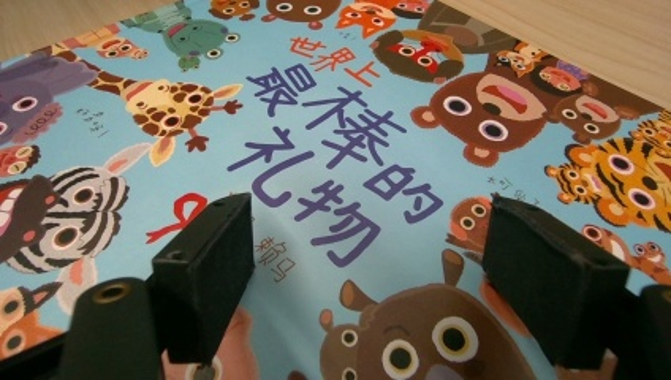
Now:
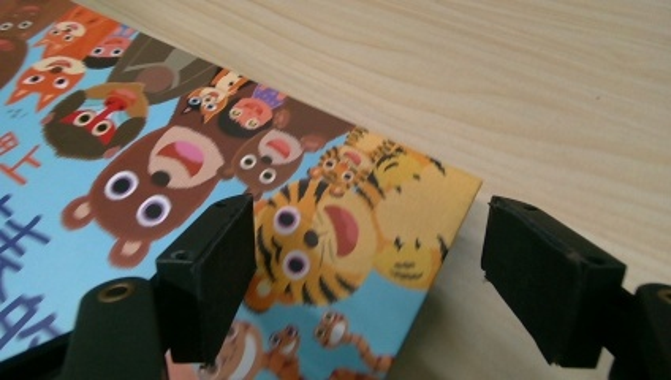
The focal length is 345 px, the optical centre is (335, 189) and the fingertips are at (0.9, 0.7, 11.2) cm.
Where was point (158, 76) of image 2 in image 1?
[463, 34]
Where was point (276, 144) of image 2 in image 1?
[591, 107]
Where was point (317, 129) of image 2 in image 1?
[627, 103]
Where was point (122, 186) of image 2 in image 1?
[458, 106]
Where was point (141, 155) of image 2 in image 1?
[468, 88]
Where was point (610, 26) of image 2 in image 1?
out of view
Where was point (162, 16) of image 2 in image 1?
out of view
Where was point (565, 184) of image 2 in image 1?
out of view
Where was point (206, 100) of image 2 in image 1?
[514, 61]
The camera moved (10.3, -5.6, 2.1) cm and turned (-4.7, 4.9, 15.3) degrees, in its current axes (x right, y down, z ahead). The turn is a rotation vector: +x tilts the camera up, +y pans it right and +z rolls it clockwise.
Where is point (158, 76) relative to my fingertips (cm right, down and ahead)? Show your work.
Match in image 1: (463, 34)
Lens distortion: small
Without the rotation = (463, 34) rotated by (4.7, -4.9, -15.3) degrees = (386, -23)
Disparity in x = 386 - 158 = 228 px
Pixels from centre = 386 - 335 = 51 px
Depth = (focal length · move right - pixels from centre · move ahead) / disparity = (345 · 10.3 - 51 · 2.1) / 228 = (3553.5 - 107.1) / 228 = 3446.4 / 228 = 15.1 cm
Right of the camera = (x - centre x) · depth / focal length = (158 - 335) · 15.1 / 345 = -7.7 cm
Down from the camera = (y - centre y) · depth / focal length = (76 - 189) · 15.1 / 345 = -4.9 cm
Offset = (right, down, depth) - fingertips = (-7.7, -4.9, 15.1) - (0.9, 0.7, 11.2) = (-8.6, -5.6, 3.9) cm
Between the fingers? no
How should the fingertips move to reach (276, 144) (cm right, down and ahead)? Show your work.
Match in image 1: (591, 107)
Lens distortion: small
Without the rotation = (591, 107) rotated by (4.7, -4.9, -15.3) degrees = (522, 22)
Disparity in x = 522 - 276 = 246 px
Pixels from centre = 522 - 335 = 187 px
Depth = (focal length · move right - pixels from centre · move ahead) / disparity = (345 · 10.3 - 187 · 2.1) / 246 = (3553.5 - 392.7) / 246 = 3160.8 / 246 = 12.8 cm
Right of the camera = (x - centre x) · depth / focal length = (276 - 335) · 12.8 / 345 = -2.2 cm
Down from the camera = (y - centre y) · depth / focal length = (144 - 189) · 12.8 / 345 = -1.7 cm
Offset = (right, down, depth) - fingertips = (-2.2, -1.7, 12.8) - (0.9, 0.7, 11.2) = (-3.1, -2.4, 1.6) cm
Between the fingers? no
